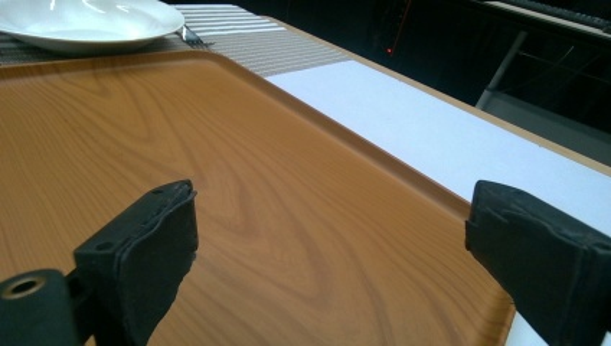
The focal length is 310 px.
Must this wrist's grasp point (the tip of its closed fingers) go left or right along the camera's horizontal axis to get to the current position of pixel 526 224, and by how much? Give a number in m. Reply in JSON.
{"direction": "right", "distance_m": 0.041}

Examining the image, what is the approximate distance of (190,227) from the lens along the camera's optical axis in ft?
0.28

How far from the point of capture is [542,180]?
316 mm

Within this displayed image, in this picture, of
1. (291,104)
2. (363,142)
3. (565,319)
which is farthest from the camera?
(291,104)

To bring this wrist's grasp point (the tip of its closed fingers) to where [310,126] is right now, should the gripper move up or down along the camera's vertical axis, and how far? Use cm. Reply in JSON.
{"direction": "up", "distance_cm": 5.0}

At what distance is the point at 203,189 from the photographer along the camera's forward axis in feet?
0.66

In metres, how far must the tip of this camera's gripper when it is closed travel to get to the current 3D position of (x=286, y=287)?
0.07

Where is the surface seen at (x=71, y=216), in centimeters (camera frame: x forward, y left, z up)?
(16.6, 12.5, -2.4)

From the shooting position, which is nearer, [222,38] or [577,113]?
[222,38]

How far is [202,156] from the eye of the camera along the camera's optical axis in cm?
22.8

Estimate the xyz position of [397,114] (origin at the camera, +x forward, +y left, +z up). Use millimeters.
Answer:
(373, -110, 69)

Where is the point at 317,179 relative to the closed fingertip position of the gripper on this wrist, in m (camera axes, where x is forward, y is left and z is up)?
(0.122, -0.001, 0.002)

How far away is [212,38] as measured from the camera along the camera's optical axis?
45.3cm

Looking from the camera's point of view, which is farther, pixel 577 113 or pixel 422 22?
pixel 422 22

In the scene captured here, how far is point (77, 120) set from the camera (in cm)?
23.2

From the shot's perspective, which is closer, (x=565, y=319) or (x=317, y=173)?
(x=565, y=319)

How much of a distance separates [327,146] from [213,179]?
10.7 cm

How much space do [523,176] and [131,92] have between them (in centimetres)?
38.6

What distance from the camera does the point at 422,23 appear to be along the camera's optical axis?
1.70 metres

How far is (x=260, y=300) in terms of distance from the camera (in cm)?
15.1

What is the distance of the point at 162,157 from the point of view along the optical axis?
0.715 ft

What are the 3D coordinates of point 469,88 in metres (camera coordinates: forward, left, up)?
(1.647, -0.867, 0.444)

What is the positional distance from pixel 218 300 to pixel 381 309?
3.21 inches

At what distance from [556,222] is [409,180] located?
0.623 ft

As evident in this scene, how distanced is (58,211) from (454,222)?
25.0 centimetres

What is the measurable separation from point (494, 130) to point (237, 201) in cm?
35.1

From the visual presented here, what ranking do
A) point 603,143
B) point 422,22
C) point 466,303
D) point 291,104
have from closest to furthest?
point 466,303, point 291,104, point 603,143, point 422,22
